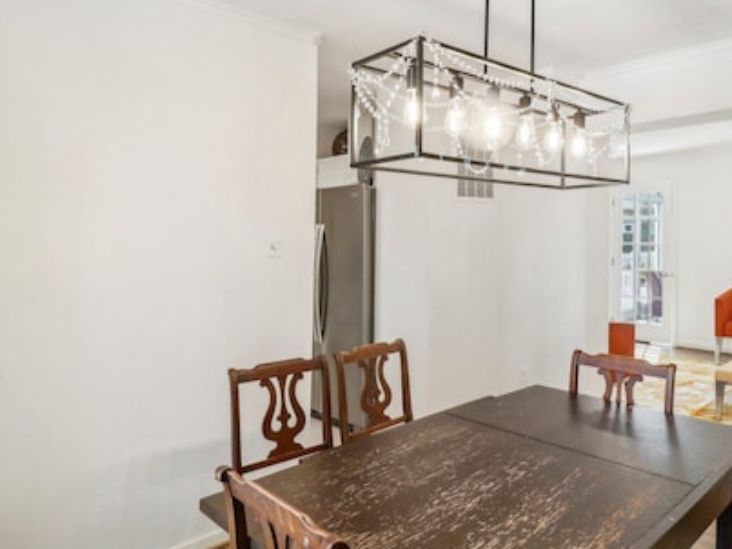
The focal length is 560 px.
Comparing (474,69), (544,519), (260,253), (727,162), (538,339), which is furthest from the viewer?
(727,162)

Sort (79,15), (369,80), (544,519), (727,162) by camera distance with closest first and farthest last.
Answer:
1. (544,519)
2. (369,80)
3. (79,15)
4. (727,162)

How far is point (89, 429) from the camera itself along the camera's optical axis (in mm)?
2455

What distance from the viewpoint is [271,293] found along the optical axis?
9.52ft

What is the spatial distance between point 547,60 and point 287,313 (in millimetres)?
2189

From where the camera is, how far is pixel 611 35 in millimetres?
2831

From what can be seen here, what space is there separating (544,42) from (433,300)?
5.77ft

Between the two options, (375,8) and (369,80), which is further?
(375,8)

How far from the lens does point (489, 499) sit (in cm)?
149

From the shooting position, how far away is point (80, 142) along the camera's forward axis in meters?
2.37

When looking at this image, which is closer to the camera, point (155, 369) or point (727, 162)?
point (155, 369)

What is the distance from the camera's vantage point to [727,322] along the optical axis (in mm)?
5712

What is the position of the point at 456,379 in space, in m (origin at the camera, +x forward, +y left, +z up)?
(3.88, -0.64, -0.71)

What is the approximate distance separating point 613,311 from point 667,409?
505cm

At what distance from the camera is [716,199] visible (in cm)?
627

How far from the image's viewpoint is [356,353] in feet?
7.45

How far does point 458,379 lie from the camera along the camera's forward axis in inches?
153

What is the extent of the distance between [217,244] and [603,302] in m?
2.72

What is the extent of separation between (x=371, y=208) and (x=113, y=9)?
6.48 ft

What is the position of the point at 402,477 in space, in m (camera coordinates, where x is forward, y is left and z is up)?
(1.64, -0.11, -0.57)

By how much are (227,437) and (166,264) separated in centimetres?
87

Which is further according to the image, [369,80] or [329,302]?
[329,302]

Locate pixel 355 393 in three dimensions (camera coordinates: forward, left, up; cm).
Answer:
(411, 6, -84)
